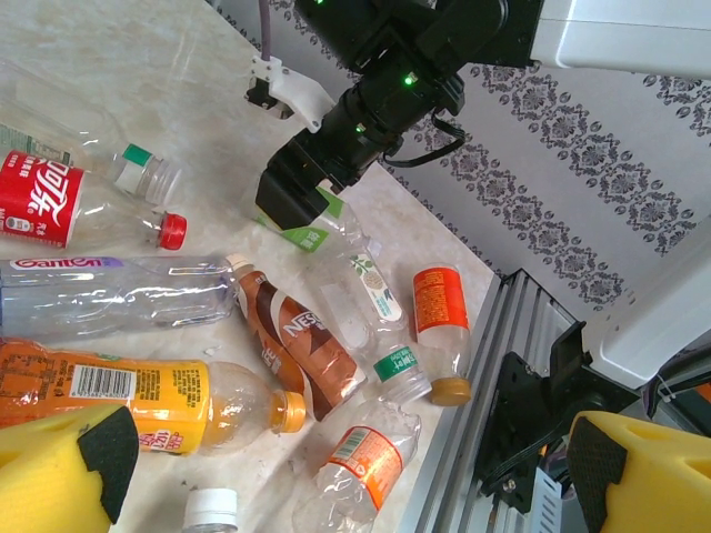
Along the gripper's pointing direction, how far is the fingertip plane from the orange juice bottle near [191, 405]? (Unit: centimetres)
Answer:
13.4 centimeters.
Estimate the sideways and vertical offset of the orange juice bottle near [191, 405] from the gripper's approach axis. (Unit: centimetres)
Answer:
Left 9.8 centimeters and down 12.1 centimeters.
